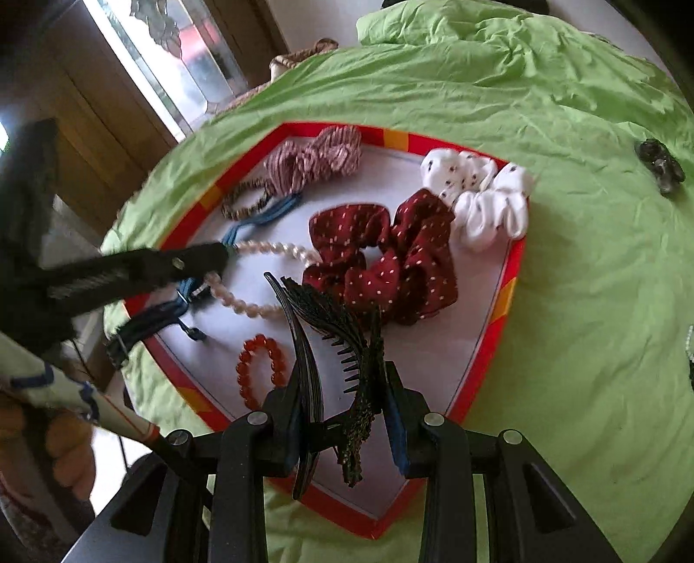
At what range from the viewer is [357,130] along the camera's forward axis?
0.709 feet

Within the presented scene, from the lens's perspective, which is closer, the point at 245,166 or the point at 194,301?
the point at 194,301

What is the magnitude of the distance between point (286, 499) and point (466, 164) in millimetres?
248

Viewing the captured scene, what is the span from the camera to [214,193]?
23.2cm

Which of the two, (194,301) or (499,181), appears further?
(194,301)

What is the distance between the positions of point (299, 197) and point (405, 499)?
0.745 ft

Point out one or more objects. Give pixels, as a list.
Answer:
- red bead bracelet [260,372]

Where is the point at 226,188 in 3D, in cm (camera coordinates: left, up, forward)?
(12.0, 11.4, 24.0)

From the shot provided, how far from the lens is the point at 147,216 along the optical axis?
278 millimetres

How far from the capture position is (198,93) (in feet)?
2.079

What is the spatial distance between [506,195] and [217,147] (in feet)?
1.197

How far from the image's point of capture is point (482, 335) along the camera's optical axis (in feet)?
0.446

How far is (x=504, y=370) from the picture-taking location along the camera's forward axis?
0.424ft

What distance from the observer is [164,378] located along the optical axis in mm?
171

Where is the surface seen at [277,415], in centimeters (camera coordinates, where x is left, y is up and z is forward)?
(2.1, -3.8, 8.0)

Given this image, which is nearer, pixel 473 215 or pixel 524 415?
pixel 524 415

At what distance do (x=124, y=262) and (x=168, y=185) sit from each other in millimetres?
332

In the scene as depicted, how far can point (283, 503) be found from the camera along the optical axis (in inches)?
4.44
